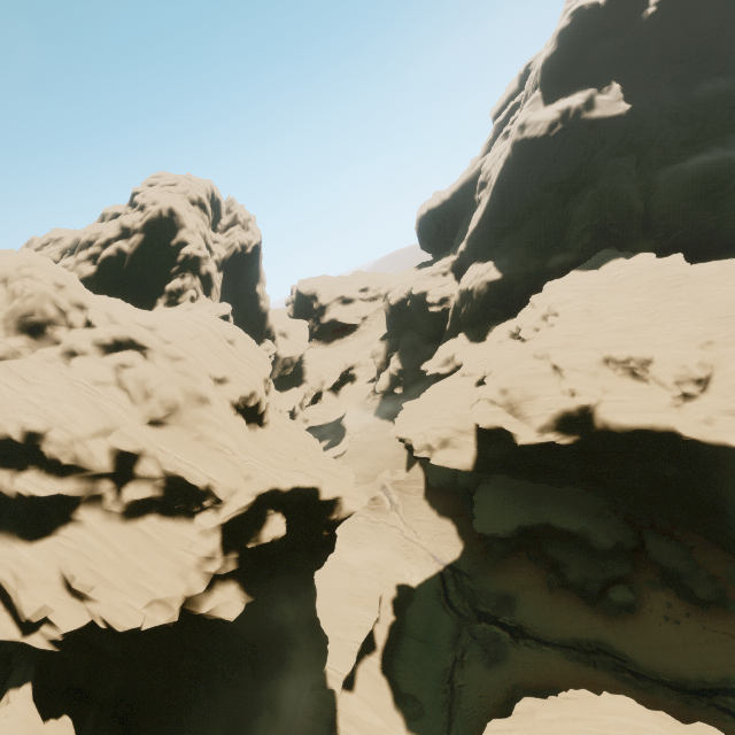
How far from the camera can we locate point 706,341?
26734 millimetres

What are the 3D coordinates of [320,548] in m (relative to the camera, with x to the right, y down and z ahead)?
(-3.33, 12.97, 26.34)

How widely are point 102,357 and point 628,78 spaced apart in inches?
2682

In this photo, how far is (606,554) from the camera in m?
31.6

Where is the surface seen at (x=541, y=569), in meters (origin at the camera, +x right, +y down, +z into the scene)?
(16.70, 19.35, 35.28)

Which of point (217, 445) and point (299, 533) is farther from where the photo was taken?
point (217, 445)

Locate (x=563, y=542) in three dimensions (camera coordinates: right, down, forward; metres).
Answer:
(18.42, 16.47, 34.56)

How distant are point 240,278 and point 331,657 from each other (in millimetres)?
50975

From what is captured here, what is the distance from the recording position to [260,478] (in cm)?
2547

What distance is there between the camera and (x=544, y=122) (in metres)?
49.1

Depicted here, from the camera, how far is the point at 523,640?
32.1m

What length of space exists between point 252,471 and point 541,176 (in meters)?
51.7

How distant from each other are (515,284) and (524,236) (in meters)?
8.83

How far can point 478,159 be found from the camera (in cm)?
6869

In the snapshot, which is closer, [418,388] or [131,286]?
[131,286]

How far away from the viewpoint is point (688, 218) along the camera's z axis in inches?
1625

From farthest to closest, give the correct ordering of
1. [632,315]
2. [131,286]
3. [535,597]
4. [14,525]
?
[131,286] > [535,597] > [632,315] > [14,525]

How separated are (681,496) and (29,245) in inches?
3476

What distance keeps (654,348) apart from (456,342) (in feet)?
87.7

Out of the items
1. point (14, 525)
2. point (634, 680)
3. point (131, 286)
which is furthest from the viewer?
point (131, 286)

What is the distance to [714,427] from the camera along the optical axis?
75.2 ft

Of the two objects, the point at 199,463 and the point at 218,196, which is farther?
the point at 218,196

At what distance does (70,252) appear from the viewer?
4456 centimetres
